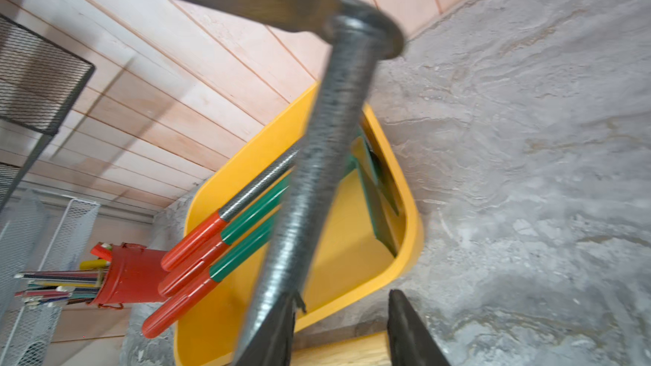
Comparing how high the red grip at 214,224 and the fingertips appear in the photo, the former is higher.
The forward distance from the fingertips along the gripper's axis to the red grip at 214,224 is 213 mm.
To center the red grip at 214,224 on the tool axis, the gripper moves 182 mm to the left and 140 mm down.
